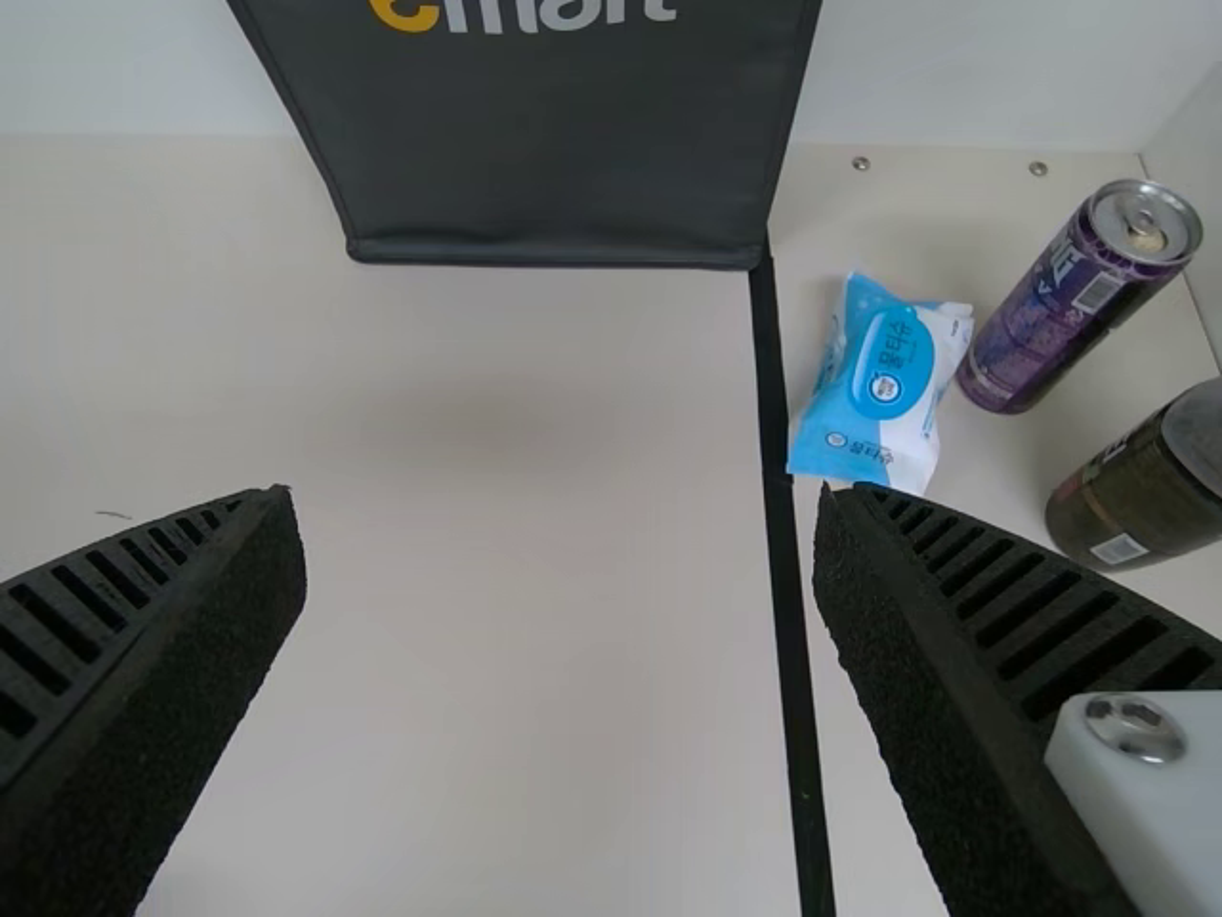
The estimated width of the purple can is 0.06m.
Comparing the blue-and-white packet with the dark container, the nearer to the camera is the dark container.
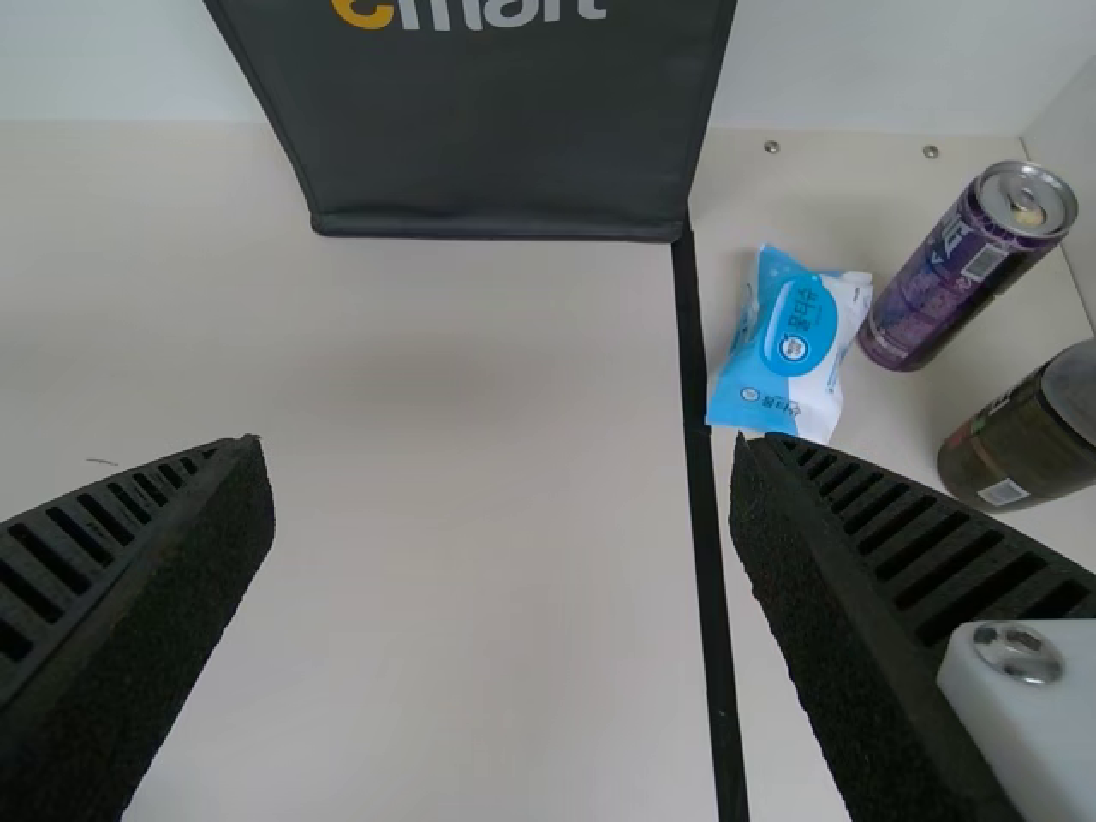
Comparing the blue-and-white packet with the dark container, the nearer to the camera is the dark container.
